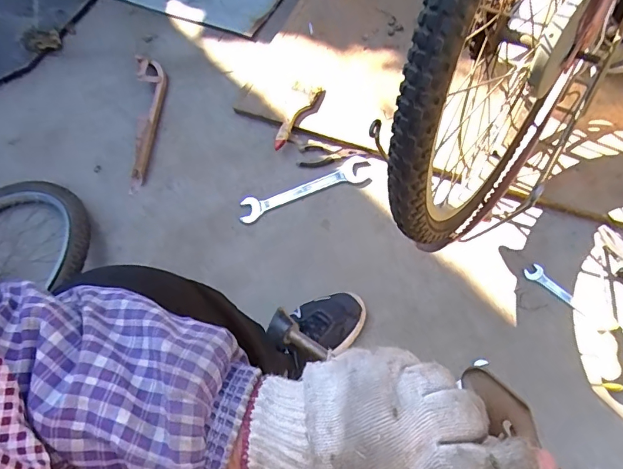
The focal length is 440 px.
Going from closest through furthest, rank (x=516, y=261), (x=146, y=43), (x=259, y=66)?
(x=516, y=261) < (x=259, y=66) < (x=146, y=43)

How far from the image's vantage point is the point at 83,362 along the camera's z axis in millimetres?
253

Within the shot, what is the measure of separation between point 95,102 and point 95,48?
172 mm

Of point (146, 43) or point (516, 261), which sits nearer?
point (516, 261)

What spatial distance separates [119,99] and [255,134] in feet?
1.238

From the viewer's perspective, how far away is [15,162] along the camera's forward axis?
3.887ft

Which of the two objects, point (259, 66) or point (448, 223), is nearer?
point (448, 223)

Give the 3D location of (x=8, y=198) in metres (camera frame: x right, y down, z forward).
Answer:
(-0.713, -0.085, 1.044)

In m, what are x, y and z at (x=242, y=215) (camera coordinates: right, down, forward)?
(-0.145, -0.040, 0.921)

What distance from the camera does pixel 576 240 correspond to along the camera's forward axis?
0.761 metres

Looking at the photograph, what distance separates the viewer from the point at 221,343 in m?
0.278

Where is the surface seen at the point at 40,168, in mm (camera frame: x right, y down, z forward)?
(-704, -172, 1153)

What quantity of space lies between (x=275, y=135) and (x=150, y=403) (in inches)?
30.56

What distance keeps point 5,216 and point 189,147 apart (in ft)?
1.574

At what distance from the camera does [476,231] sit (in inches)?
31.07

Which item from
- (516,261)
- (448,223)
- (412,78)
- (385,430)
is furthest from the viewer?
(516,261)

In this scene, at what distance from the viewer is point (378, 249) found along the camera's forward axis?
0.837 m

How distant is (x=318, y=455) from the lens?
22.9cm

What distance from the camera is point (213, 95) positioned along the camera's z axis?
1045 mm

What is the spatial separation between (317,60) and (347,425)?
960 mm

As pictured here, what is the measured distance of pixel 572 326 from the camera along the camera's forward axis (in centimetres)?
71.1

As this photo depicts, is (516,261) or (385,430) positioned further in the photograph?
(516,261)

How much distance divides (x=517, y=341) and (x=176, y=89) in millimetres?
927
